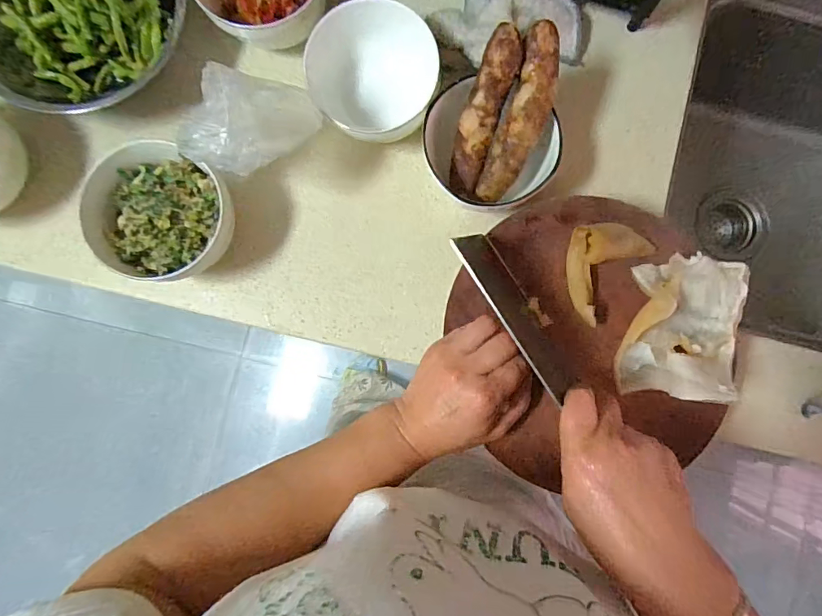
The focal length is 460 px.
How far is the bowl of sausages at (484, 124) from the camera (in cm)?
39.1
